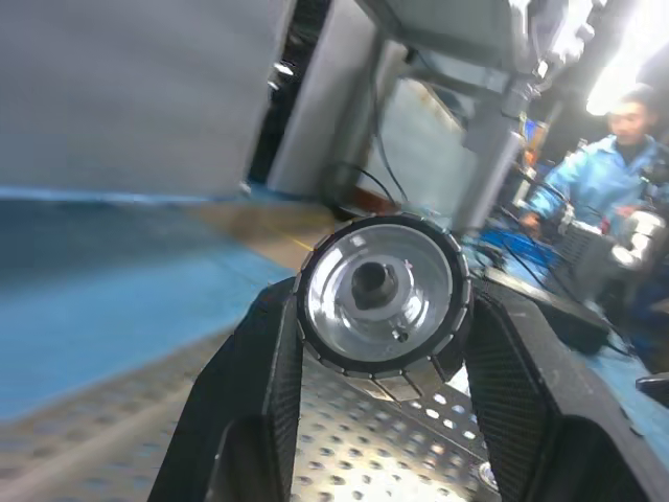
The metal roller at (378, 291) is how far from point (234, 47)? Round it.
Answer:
around 59 cm
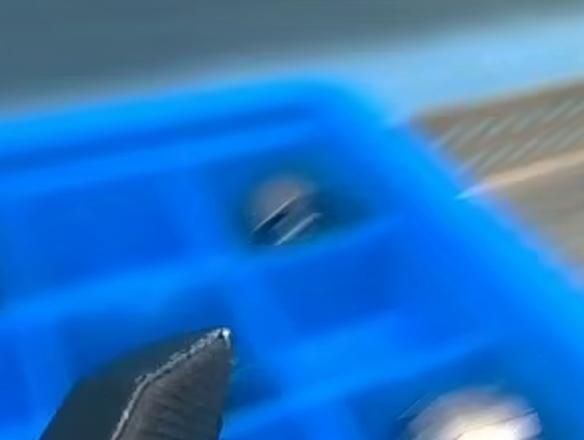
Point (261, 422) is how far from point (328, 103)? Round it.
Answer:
around 13 cm
